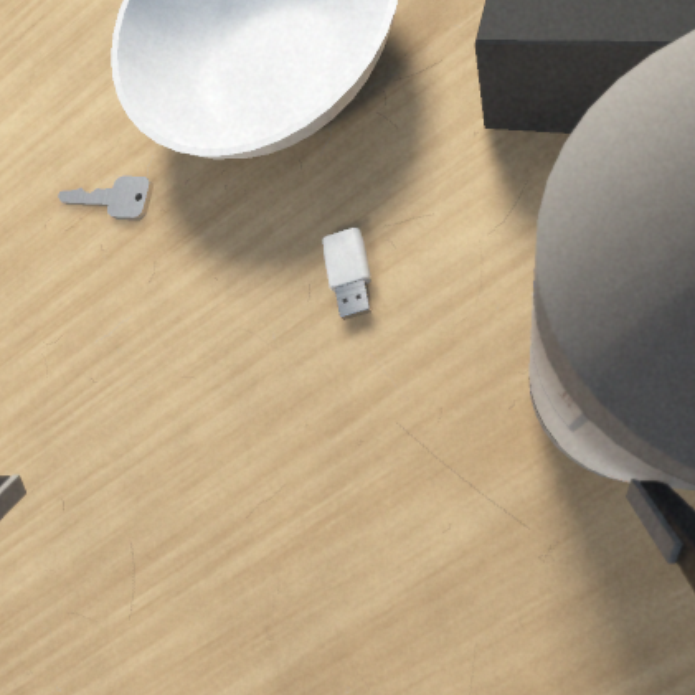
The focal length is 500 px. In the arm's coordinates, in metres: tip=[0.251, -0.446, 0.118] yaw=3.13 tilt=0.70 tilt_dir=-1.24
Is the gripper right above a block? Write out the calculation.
Block: at (575, 43)
Where the gripper would land, going straight down: (424, 477)
Offset right in the image ≈ 0.054 m
Offset up in the image ≈ 0.125 m
Image right, in the arm's axes = (cos(yaw), sin(yaw)) = (cos(3.13), sin(3.13)) = (-1.000, 0.012)
Image up, in the arm's axes = (-sin(yaw), cos(yaw)) = (-0.012, -1.000)
Move = offset right · image right + offset up · image up = 0.054 · (-1.000, 0.012) + 0.125 · (-0.012, -1.000) = (-0.056, -0.124) m
Goal = tip + move = (0.251, -0.446) + (-0.056, -0.124) = (0.195, -0.570) m
Length of the move = √((-0.056)² + (-0.124)²) = 0.136 m
Lined up (within 0.02 m)? 0.136 ≥ 0.02, so no
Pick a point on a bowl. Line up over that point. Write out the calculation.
Bowl: at (245, 60)
Where the gripper would land, going straight down: (424, 477)
Offset right in the image ≈ -0.079 m
Offset up in the image ≈ 0.181 m
Image right, in the arm's axes = (cos(yaw), sin(yaw)) = (cos(3.13), sin(3.13)) = (-1.000, 0.012)
Image up, in the arm's axes = (-sin(yaw), cos(yaw)) = (-0.012, -1.000)
Move = offset right · image right + offset up · image up = -0.079 · (-1.000, 0.012) + 0.181 · (-0.012, -1.000) = (0.077, -0.182) m
Goal = tip + move = (0.251, -0.446) + (0.077, -0.182) = (0.328, -0.628) m
Length of the move = √(0.077² + (-0.182)²) = 0.198 m
Lined up before moving (within 0.02 m)? 0.198 ≥ 0.02, so no
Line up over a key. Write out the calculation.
Key: at (116, 197)
Where the gripper would land, going straight down: (424, 477)
Offset right in the image ≈ -0.142 m
Offset up in the image ≈ 0.124 m
Image right, in the arm's axes = (cos(yaw), sin(yaw)) = (cos(3.13), sin(3.13)) = (-1.000, 0.012)
Image up, in the arm's axes = (-sin(yaw), cos(yaw)) = (-0.012, -1.000)
Move = offset right · image right + offset up · image up = -0.142 · (-1.000, 0.012) + 0.124 · (-0.012, -1.000) = (0.141, -0.126) m
Goal = tip + move = (0.251, -0.446) + (0.141, -0.126) = (0.392, -0.572) m
Length of the move = √(0.141² + (-0.126)²) = 0.189 m
Lined up before moving (within 0.02 m)? 0.189 ≥ 0.02, so no
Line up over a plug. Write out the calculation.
Plug: at (349, 271)
Where the gripper would land, going straight down: (424, 477)
Offset right in the image ≈ -0.027 m
Offset up in the image ≈ 0.076 m
Image right, in the arm's axes = (cos(yaw), sin(yaw)) = (cos(3.13), sin(3.13)) = (-1.000, 0.012)
Image up, in the arm's axes = (-sin(yaw), cos(yaw)) = (-0.012, -1.000)
Move = offset right · image right + offset up · image up = -0.027 · (-1.000, 0.012) + 0.076 · (-0.012, -1.000) = (0.026, -0.076) m
Goal = tip + move = (0.251, -0.446) + (0.026, -0.076) = (0.277, -0.522) m
Length of the move = √(0.026² + (-0.076)²) = 0.080 m
Lined up before moving (within 0.02 m)? 0.080 ≥ 0.02, so no
